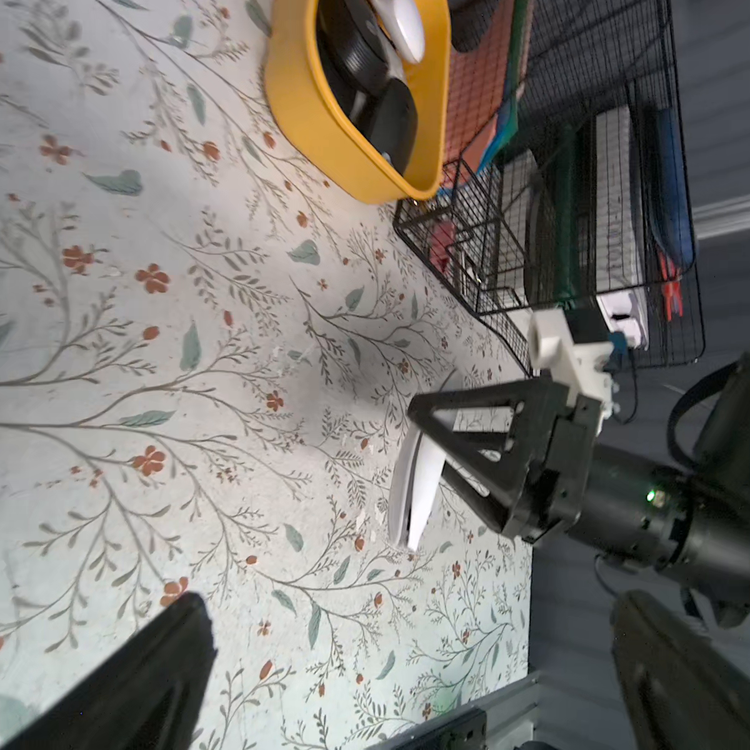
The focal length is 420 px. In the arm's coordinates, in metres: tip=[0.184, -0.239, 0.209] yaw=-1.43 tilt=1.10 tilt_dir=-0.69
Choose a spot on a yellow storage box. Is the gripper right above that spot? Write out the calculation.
Yellow storage box: pixel (310, 118)
Where the gripper would land: (79, 530)
Error right in the picture ≈ 0.093 m
Error up in the picture ≈ 0.249 m
Picture right, in the arm's axes = (cos(yaw), sin(yaw)) = (cos(-1.43), sin(-1.43)) = (0.140, -0.990)
Picture up, in the arm's axes = (-sin(yaw), cos(yaw)) = (0.990, 0.140)
Move = error right × picture right + error up × picture up = 0.093 × (0.140, -0.990) + 0.249 × (0.990, 0.140) = (0.260, -0.057) m
Target = tip + move = (0.184, -0.239) + (0.260, -0.057) = (0.444, -0.296) m
Distance to move = √(0.260² + (-0.057)²) = 0.266 m
Lined up (within 0.02 m)? 0.266 ≥ 0.02, so no
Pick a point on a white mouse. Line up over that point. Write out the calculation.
White mouse: pixel (406, 29)
Where the gripper would land: (79, 530)
Error right in the picture ≈ 0.169 m
Error up in the picture ≈ 0.369 m
Picture right, in the arm's axes = (cos(yaw), sin(yaw)) = (cos(-1.43), sin(-1.43)) = (0.140, -0.990)
Picture up, in the arm's axes = (-sin(yaw), cos(yaw)) = (0.990, 0.140)
Move = error right × picture right + error up × picture up = 0.169 × (0.140, -0.990) + 0.369 × (0.990, 0.140) = (0.389, -0.116) m
Target = tip + move = (0.184, -0.239) + (0.389, -0.116) = (0.573, -0.355) m
Distance to move = √(0.389² + (-0.116)²) = 0.406 m
Lined up before moving (within 0.02 m)? 0.406 ≥ 0.02, so no
